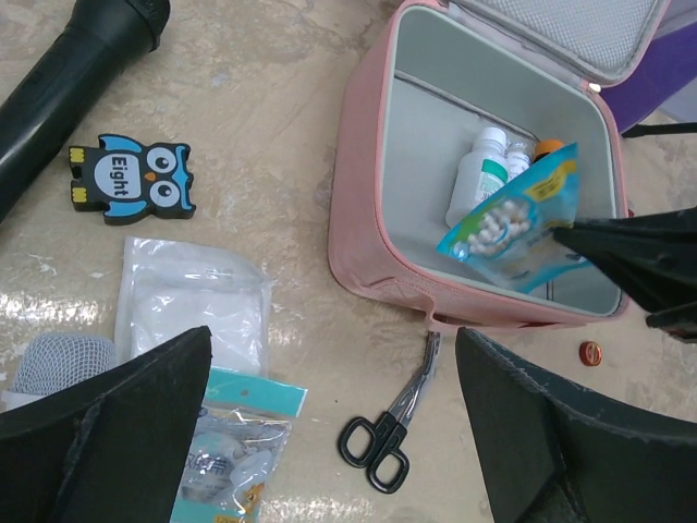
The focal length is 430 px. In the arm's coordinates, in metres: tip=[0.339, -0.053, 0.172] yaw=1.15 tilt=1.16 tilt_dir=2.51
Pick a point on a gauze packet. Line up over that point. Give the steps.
Gauze packet: pixel (195, 312)
Going straight down, the gripper lands at: (243, 356)
Error right in the image ≈ -0.032 m
Error up in the image ≈ 0.026 m
Image right, in the arm's axes = (cos(yaw), sin(yaw)) = (cos(1.15), sin(1.15)) = (0.408, 0.913)
Image up, in the arm's axes = (-sin(yaw), cos(yaw)) = (-0.913, 0.408)
Move = error right · image right + error up · image up = -0.032 · (0.408, 0.913) + 0.026 · (-0.913, 0.408) = (-0.037, -0.019) m
Goal = tip + move = (0.339, -0.053) + (-0.037, -0.019) = (0.302, -0.072) m
Length of the move = √((-0.037)² + (-0.019)²) = 0.042 m
Already lined up (within 0.02 m)? 0.042 ≥ 0.02, so no
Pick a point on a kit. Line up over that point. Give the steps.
Kit: pixel (365, 218)
Going straight down, the gripper lands at: (243, 356)
Error right in the image ≈ 0.060 m
Error up in the image ≈ 0.086 m
Image right, in the arm's axes = (cos(yaw), sin(yaw)) = (cos(1.15), sin(1.15)) = (0.408, 0.913)
Image up, in the arm's axes = (-sin(yaw), cos(yaw)) = (-0.913, 0.408)
Move = error right · image right + error up · image up = 0.060 · (0.408, 0.913) + 0.086 · (-0.913, 0.408) = (-0.054, 0.090) m
Goal = tip + move = (0.339, -0.053) + (-0.054, 0.090) = (0.285, 0.037) m
Length of the move = √((-0.054)² + 0.090²) = 0.105 m
Already lined up (within 0.02 m)? 0.105 ≥ 0.02, so no
